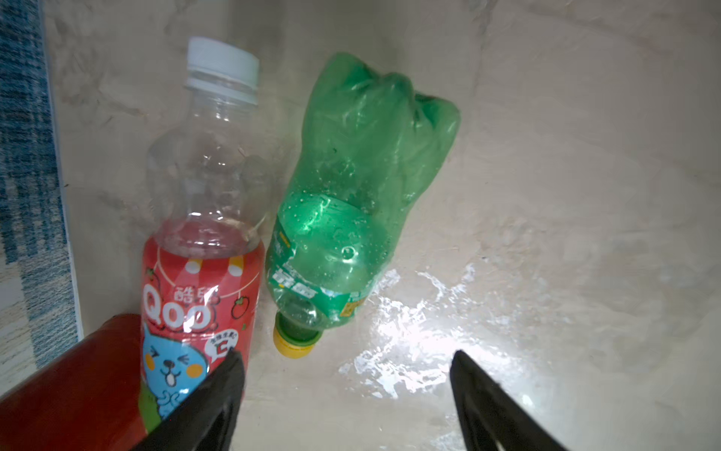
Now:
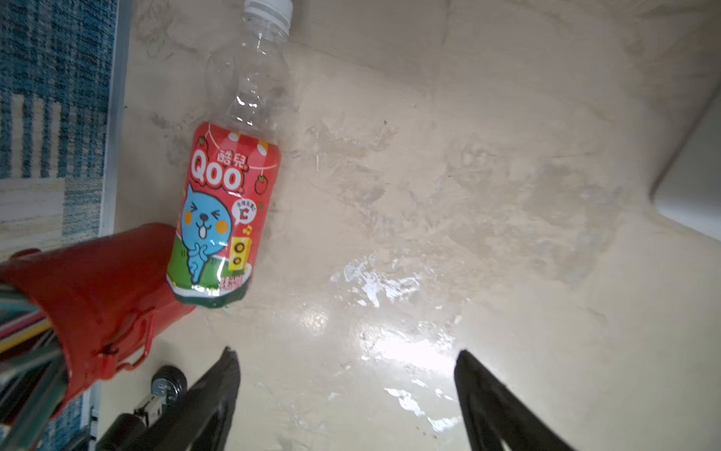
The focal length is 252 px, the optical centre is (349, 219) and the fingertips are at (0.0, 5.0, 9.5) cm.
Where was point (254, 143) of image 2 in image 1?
[223, 265]
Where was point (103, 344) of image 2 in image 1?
out of view
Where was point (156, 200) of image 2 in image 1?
[124, 290]
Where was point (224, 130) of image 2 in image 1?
[179, 258]
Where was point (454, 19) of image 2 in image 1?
[492, 52]
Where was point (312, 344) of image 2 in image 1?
[322, 434]
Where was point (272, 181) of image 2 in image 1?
[255, 293]
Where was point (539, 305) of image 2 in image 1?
[594, 398]
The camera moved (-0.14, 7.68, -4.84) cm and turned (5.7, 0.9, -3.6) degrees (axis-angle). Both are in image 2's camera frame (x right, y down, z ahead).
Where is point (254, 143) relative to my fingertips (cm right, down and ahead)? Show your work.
In image 1: (223, 265)
Lens distortion: small
Corrected for the turn = (223, 265) rotated by (-5.7, -0.9, 3.6) degrees = (212, 283)
Disparity in y = 283 - 143 = 140 px
Pixels from centre = 283 - 219 = 64 px
Depth = (focal length * move down - pixels from centre * move ahead) / disparity = (252 * 7.68 - 64 * (-4.84)) / 140 = (1935.36 - (-309.76)) / 140 = 2245.12 / 140 = 16.0 cm
Right of the camera ~ -6.0 cm
Down from the camera ~ -4.5 cm
Offset = (right, down, depth) - fingertips = (-6.0, -4.5, 16.0) - (0.0, 5.0, 9.5) = (-6.0, -9.5, 6.5) cm
Between the fingers? no
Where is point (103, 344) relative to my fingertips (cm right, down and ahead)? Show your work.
In image 1: out of view, so can't triangulate
Estimated depth ~ 14.8 cm
Right of the camera ~ -14.5 cm
Down from the camera ~ 6.9 cm
Offset = (right, down, depth) - fingertips = (-14.5, 6.9, 14.8) - (0.0, 5.0, 9.5) = (-14.5, 1.9, 5.3) cm
Between the fingers? no
